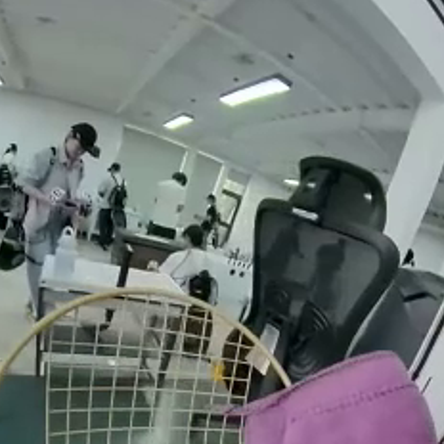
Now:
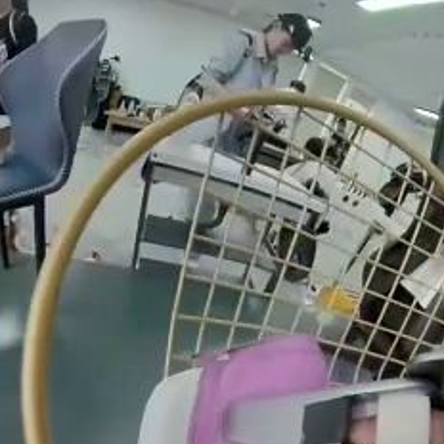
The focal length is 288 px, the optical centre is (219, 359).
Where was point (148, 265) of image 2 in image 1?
[51, 370]
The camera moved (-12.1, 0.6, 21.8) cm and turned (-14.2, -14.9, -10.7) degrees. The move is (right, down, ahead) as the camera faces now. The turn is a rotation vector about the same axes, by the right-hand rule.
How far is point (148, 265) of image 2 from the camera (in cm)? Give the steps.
Same point in image 1: (51, 370)
Lens distortion: too large to triangulate
Depth by eye: about 124.7 cm
